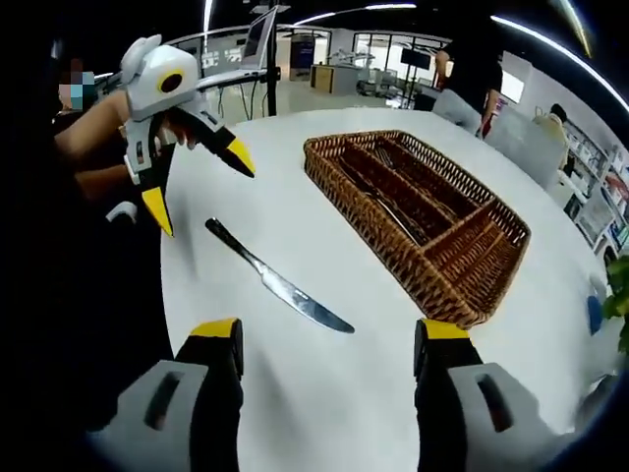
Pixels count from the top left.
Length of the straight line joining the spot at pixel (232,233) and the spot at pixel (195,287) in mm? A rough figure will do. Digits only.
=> 84
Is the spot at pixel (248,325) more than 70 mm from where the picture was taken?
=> Yes
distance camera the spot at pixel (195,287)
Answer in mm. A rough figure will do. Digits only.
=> 182
